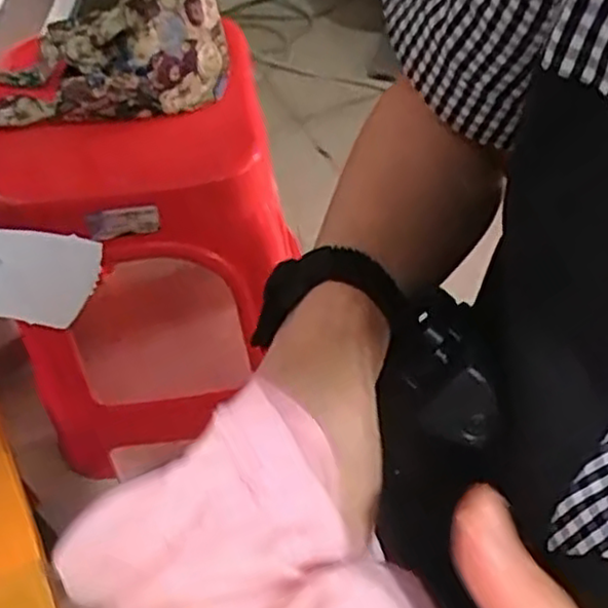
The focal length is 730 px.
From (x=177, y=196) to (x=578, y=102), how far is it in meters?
0.504

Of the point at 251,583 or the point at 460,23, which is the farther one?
the point at 460,23

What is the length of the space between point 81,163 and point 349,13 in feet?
3.335

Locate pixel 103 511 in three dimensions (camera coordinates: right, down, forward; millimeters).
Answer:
(-60, 62, 210)

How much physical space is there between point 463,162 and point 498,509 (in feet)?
0.769

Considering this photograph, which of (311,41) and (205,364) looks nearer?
(205,364)

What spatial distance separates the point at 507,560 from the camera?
0.174m

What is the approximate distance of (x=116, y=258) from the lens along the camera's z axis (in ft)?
2.412

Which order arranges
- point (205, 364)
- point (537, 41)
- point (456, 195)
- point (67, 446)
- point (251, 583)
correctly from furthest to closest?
point (205, 364) > point (67, 446) > point (456, 195) > point (537, 41) > point (251, 583)

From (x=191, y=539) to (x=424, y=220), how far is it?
23.2 cm

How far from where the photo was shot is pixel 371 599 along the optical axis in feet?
0.599

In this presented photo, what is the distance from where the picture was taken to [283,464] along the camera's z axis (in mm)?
212

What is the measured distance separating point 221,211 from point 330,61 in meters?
0.774

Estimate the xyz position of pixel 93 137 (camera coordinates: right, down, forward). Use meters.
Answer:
(-0.204, -0.159, 0.716)

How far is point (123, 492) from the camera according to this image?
0.691 feet

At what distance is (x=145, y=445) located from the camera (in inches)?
37.92

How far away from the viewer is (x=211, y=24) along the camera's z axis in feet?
2.361

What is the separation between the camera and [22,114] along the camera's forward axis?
2.306 ft

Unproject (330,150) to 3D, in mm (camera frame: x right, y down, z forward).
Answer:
(45, -280, 1402)

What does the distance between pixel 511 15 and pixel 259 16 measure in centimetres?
119.5

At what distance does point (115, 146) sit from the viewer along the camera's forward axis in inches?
28.14

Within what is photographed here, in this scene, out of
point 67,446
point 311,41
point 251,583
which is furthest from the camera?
point 311,41

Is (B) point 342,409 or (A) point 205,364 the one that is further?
(A) point 205,364
